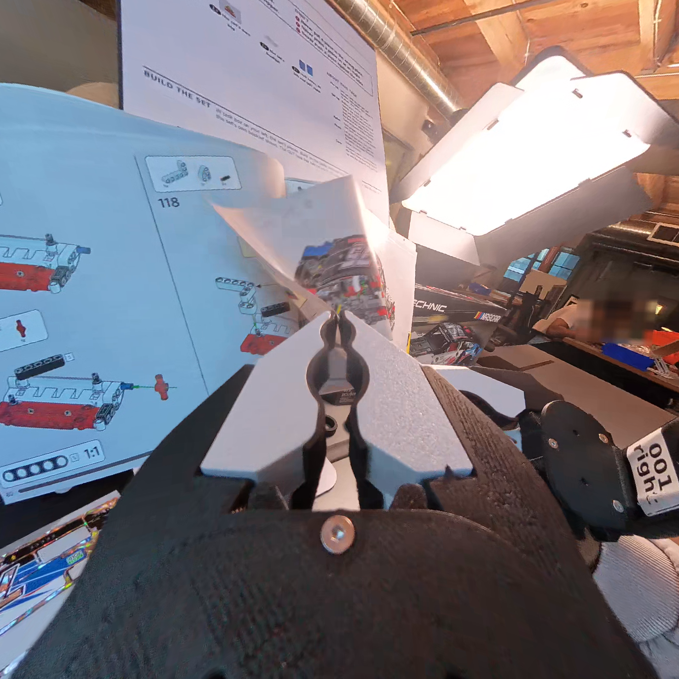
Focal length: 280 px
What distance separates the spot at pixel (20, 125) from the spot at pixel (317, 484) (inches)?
16.0
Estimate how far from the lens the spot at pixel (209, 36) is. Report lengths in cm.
23.1
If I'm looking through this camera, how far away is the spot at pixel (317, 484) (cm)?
37.3
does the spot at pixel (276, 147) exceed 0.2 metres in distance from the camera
yes
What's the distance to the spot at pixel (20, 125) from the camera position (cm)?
16.4
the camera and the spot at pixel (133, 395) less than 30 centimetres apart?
yes
